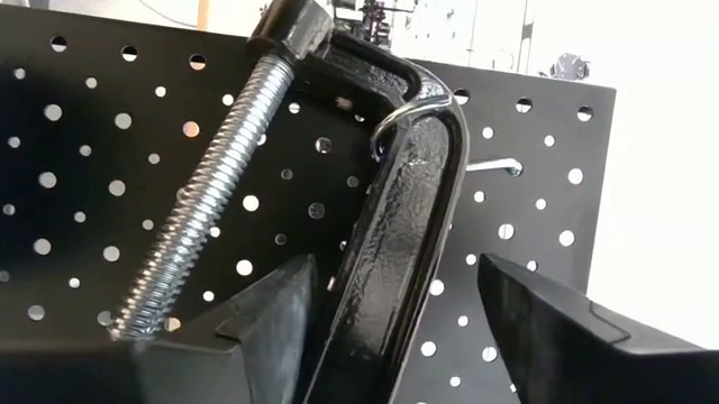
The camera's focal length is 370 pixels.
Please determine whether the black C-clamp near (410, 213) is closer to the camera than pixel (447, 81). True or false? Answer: True.
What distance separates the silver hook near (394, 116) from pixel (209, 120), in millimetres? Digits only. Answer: 75
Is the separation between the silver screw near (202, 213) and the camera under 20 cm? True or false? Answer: True.
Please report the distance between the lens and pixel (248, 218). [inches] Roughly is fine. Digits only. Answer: 6
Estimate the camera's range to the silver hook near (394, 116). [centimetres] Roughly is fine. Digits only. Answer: 11
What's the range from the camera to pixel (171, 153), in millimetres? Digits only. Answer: 142
